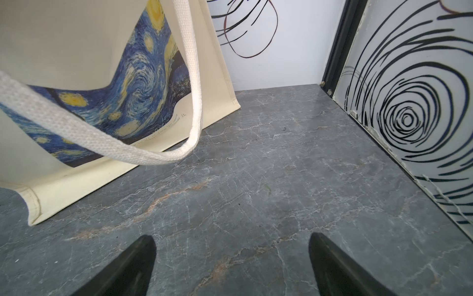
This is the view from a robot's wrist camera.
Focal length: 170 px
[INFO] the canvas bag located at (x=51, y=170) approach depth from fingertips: 4.5 in
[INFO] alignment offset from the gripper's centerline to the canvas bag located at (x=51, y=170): 9.2 in to the left, 1.2 in down
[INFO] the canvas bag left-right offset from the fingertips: 9.2 in to the left
